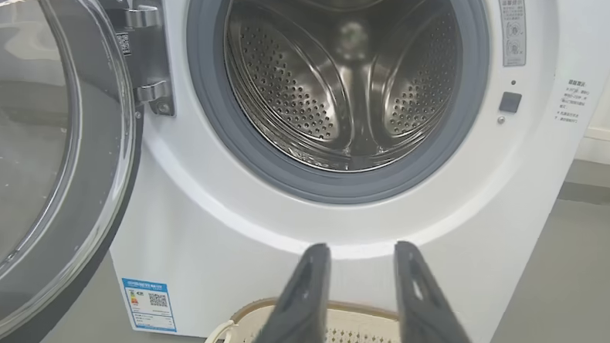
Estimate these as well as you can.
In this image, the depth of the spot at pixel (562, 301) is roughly 27.6 inches.
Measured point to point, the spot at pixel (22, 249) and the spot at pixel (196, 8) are 10.2 inches apart.
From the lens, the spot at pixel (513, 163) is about 16.2 inches away.
